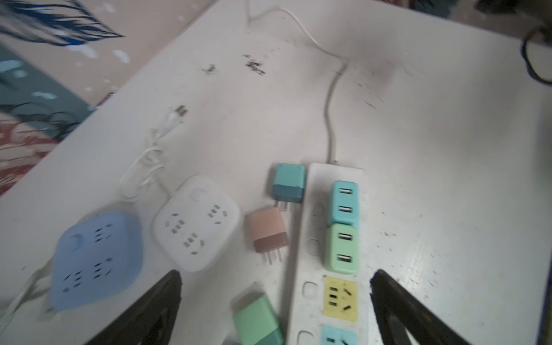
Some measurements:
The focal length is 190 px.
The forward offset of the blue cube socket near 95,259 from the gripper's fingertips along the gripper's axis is 11 cm.
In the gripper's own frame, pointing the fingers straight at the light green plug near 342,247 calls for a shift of 6 cm right and 5 cm down.
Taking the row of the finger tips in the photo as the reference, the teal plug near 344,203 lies above it.
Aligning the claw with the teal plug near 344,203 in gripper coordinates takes 7 cm right and 3 cm down.
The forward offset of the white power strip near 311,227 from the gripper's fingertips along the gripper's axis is 12 cm.
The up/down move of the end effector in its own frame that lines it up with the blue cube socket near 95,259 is 12 cm down.
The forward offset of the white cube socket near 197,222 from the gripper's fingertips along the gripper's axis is 13 cm.
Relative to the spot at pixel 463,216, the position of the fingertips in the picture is lower.
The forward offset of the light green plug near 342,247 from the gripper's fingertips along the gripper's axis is 7 cm.
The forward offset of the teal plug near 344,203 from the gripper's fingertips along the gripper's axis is 10 cm.
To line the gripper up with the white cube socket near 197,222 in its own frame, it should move 10 cm left and 8 cm down.
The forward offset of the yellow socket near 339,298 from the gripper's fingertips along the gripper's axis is 6 cm.
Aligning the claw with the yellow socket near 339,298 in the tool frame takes 7 cm right and 12 cm down.
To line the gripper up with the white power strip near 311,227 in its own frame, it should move 5 cm right and 8 cm down.
